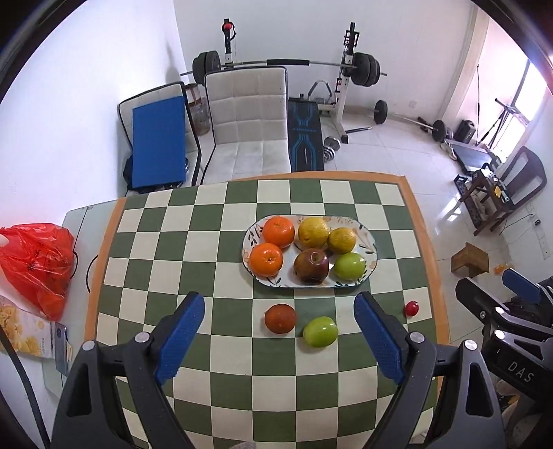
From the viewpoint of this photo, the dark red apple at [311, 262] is 369 mm away.
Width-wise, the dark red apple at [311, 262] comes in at 64 mm.
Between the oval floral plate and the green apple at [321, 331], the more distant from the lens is the oval floral plate.
